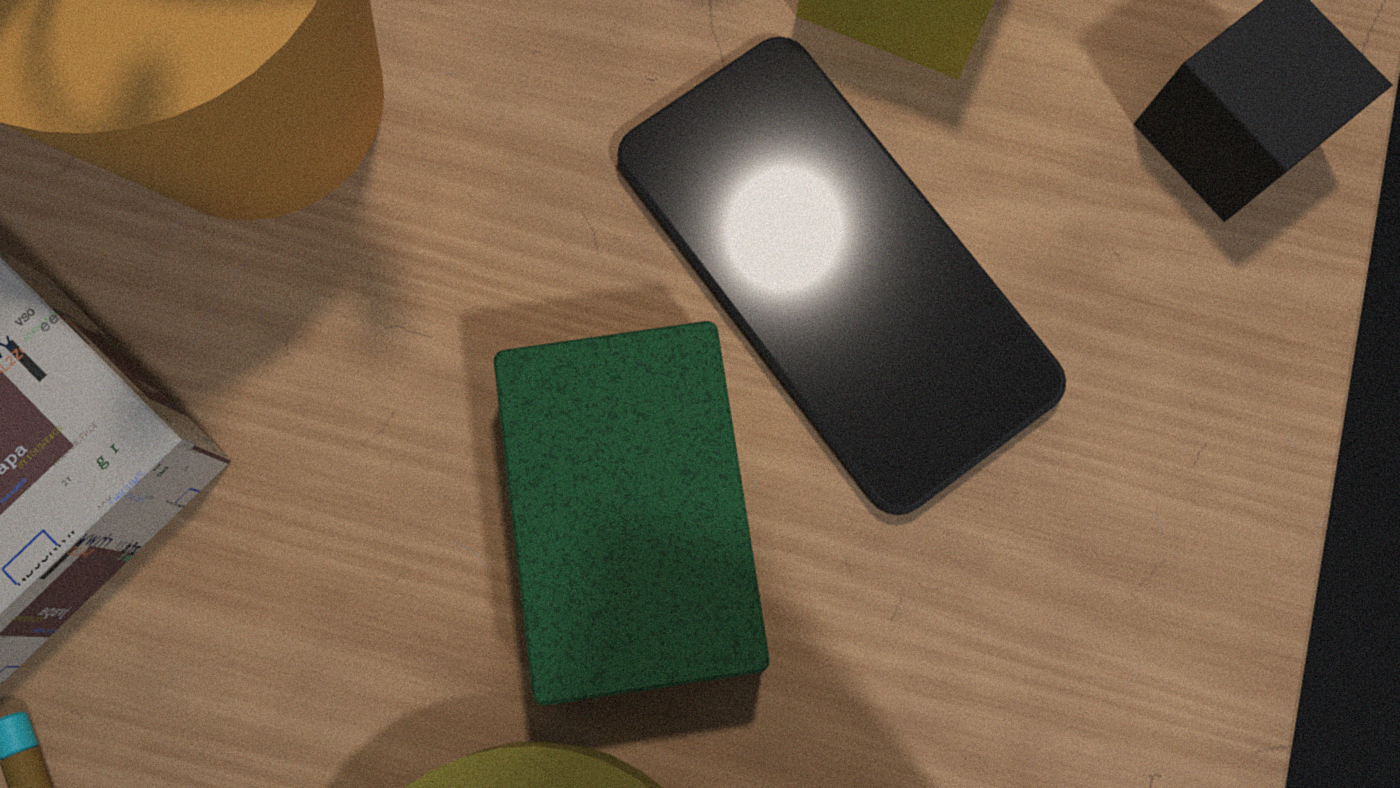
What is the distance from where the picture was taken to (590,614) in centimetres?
33.1

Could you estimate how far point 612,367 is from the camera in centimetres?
34.5

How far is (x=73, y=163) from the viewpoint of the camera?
0.39m

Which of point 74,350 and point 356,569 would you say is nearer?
point 74,350

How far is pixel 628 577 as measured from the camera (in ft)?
1.09

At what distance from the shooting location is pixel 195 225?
1.270 feet

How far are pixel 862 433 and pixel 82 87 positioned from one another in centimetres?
22.2

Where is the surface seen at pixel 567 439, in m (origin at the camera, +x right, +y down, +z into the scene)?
(-0.037, 0.013, 0.341)

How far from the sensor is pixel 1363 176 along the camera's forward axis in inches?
15.43

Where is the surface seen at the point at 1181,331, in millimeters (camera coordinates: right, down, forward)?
(148, -19, 381)

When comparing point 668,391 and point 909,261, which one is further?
point 909,261

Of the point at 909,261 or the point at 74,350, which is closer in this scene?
the point at 74,350

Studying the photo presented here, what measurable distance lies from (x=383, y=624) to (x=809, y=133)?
0.646 ft

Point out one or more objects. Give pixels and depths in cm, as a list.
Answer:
- cube (1258, 101): 35.1 cm
- phone (841, 274): 37.6 cm

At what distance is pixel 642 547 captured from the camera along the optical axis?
0.34 metres

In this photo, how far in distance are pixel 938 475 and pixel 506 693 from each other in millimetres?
141

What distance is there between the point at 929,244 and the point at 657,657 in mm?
150

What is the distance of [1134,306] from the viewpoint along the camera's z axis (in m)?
0.38
